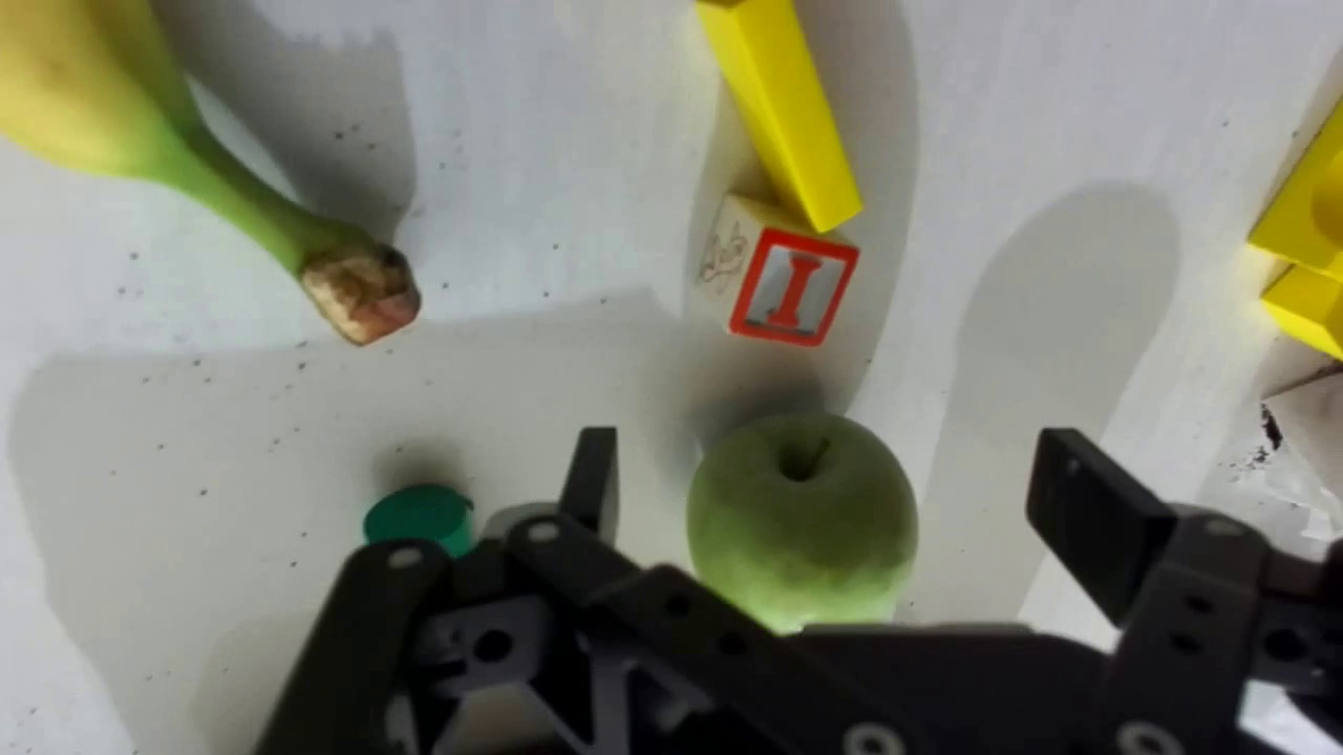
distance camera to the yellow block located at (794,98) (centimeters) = 18.3
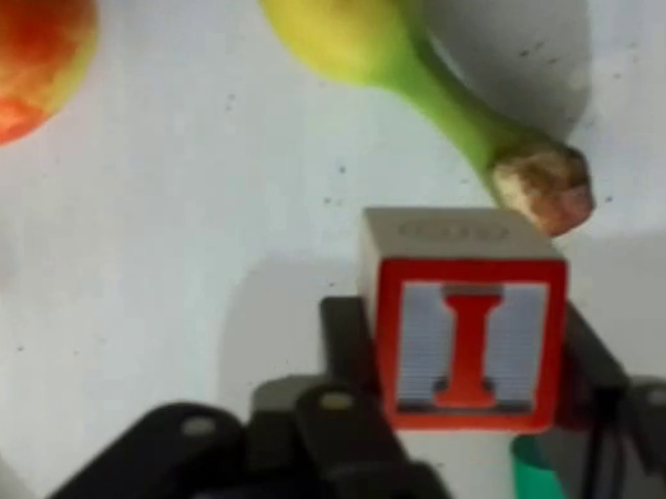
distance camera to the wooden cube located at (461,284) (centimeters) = 14.4
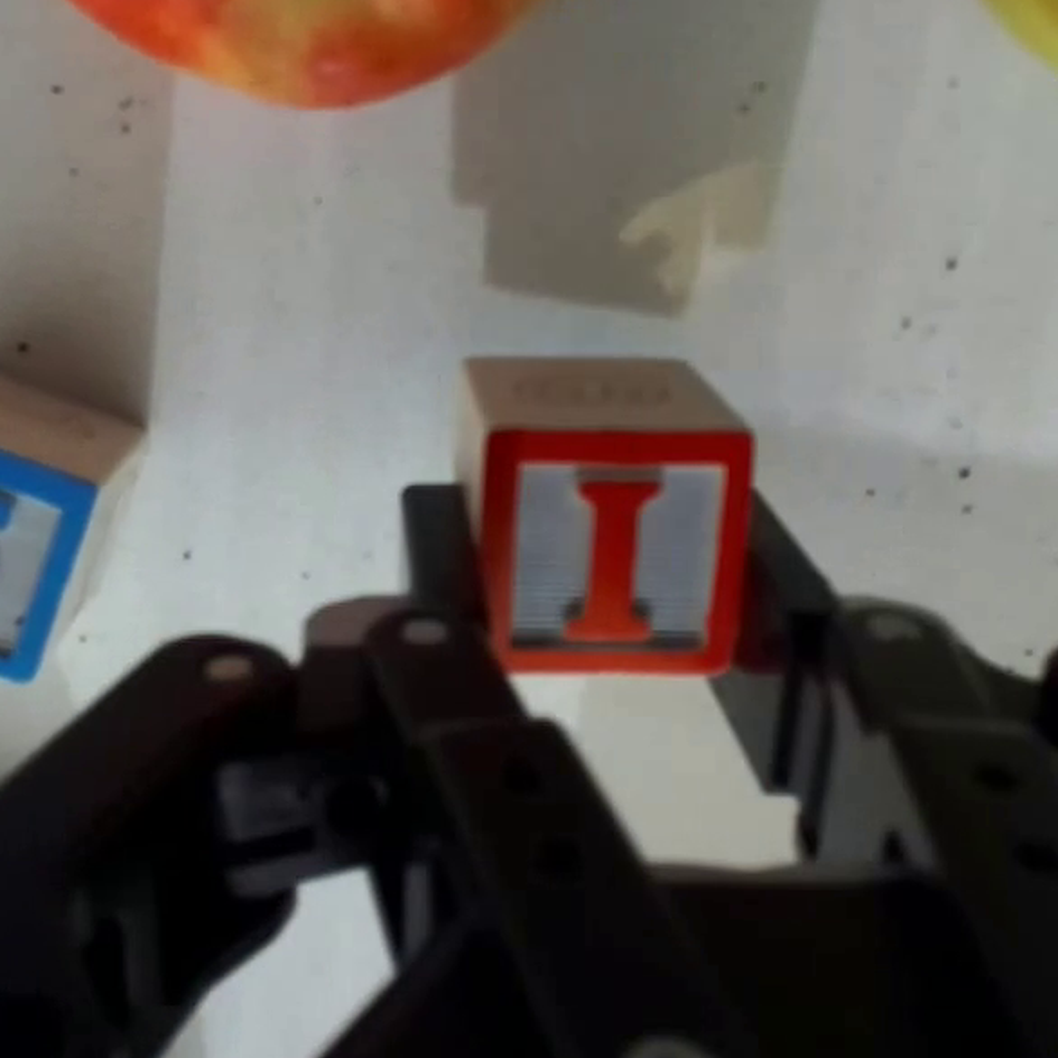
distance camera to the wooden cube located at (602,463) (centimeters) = 14.5
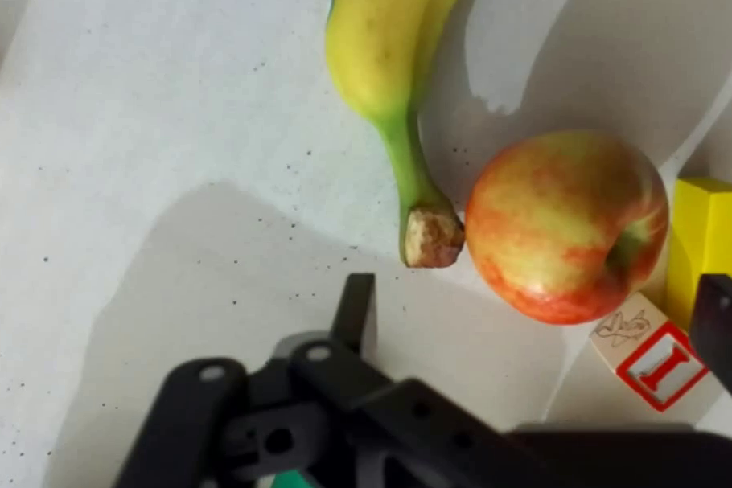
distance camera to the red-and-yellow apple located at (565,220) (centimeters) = 17.6
